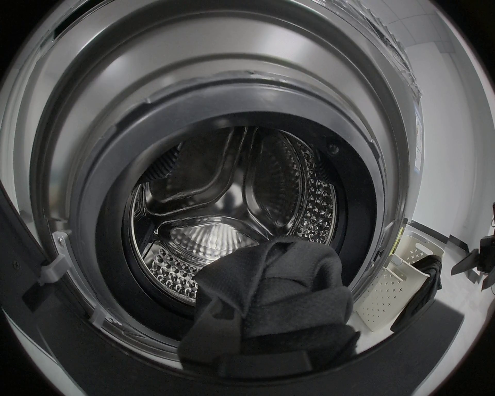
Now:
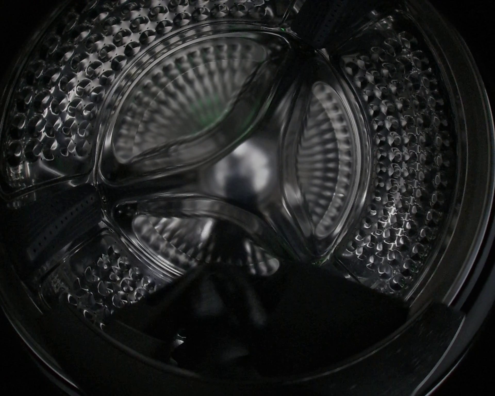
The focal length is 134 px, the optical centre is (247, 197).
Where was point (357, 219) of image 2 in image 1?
[300, 214]
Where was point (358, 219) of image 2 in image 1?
[300, 214]
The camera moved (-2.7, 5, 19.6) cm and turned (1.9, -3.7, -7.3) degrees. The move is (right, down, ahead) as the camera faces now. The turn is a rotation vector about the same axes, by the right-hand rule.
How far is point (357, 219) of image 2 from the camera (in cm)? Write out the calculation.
Same point in image 1: (300, 214)
Lens distortion: too large to triangulate
Estimated depth ≈ 22.4 cm
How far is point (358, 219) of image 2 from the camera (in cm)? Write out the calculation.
Same point in image 1: (300, 214)
Lens distortion: too large to triangulate
Estimated depth ≈ 22.3 cm
